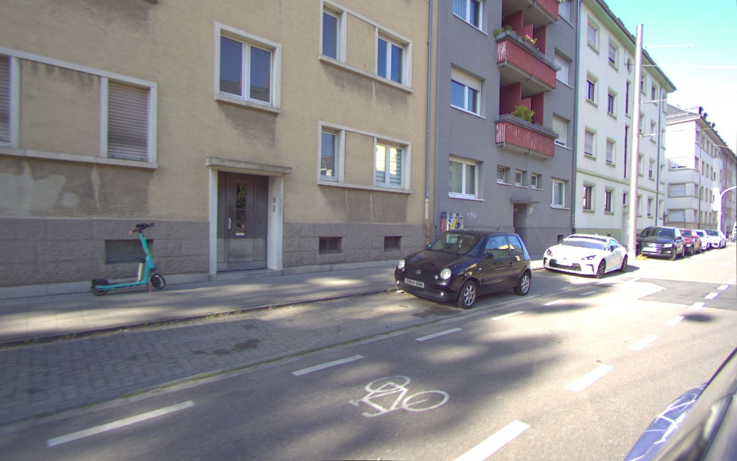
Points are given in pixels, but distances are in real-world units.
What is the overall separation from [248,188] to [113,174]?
2801mm

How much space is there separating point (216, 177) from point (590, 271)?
11.2 metres

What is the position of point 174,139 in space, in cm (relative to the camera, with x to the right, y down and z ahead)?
(-383, -169, 772)

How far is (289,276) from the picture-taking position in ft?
29.5

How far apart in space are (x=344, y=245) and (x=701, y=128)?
56.0 m

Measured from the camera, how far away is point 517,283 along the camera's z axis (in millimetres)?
8659

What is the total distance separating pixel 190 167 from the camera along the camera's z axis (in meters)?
7.95

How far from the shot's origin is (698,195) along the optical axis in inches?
1758

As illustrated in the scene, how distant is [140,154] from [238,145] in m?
1.96

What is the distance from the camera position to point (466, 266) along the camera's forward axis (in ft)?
23.8

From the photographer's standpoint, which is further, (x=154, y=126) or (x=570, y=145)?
(x=570, y=145)

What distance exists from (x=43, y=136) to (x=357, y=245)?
281 inches

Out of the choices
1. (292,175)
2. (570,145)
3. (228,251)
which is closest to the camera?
(228,251)

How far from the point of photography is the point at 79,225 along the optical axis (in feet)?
21.9

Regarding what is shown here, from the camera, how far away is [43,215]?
253 inches

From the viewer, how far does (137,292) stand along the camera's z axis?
679 centimetres

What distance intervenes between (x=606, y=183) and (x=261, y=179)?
915 inches

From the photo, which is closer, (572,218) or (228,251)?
(228,251)

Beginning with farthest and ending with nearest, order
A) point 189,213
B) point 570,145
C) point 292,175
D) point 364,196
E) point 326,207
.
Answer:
1. point 570,145
2. point 364,196
3. point 326,207
4. point 292,175
5. point 189,213

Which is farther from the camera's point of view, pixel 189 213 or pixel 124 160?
pixel 189 213

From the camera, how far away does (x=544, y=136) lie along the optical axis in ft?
56.7

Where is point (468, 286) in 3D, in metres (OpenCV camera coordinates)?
(2.00, 1.10, 7.26)

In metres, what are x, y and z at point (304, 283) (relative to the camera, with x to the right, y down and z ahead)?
(-1.28, 1.21, 8.35)
